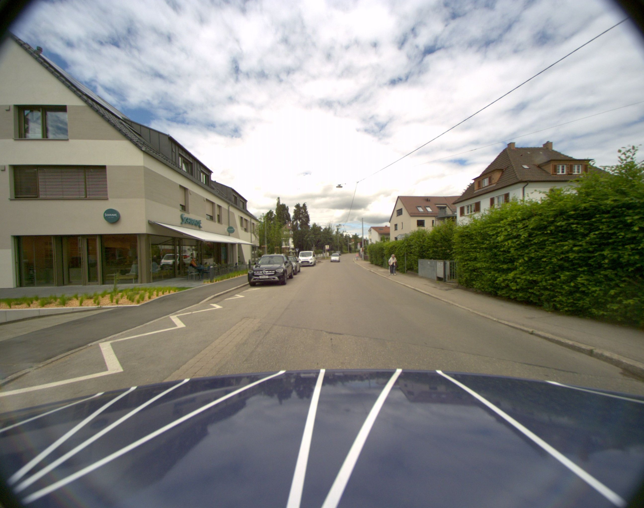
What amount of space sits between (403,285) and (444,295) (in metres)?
2.78

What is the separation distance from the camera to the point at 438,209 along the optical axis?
144 feet

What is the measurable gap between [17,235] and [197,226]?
26.8ft

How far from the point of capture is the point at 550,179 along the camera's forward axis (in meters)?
21.2

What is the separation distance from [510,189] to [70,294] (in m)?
32.8

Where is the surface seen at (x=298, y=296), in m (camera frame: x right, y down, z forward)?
(-1.03, 1.61, 9.22)

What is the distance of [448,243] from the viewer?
12038 mm

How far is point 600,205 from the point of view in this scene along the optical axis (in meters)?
4.73

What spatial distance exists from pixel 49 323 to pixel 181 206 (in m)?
10.5

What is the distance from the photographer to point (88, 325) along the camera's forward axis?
581 cm

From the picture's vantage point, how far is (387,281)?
14473 mm

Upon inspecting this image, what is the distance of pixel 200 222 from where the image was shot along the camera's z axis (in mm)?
17673

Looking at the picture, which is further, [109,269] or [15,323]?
[109,269]

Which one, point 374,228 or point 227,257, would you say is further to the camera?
point 374,228

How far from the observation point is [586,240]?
16.1ft

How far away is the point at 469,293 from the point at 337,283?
6.32 meters

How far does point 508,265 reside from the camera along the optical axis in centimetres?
722

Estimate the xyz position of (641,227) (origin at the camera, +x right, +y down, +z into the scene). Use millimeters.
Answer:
(5720, -529, 4065)

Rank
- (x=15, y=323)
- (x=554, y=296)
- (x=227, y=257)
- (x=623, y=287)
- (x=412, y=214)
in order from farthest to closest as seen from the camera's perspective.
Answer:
(x=412, y=214), (x=227, y=257), (x=15, y=323), (x=554, y=296), (x=623, y=287)

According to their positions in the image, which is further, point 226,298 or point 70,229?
point 70,229

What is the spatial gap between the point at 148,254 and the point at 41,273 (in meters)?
11.3

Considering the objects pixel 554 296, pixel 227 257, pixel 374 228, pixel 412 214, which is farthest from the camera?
pixel 374 228

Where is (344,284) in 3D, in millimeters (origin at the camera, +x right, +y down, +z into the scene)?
(1179, 1549, 12675)
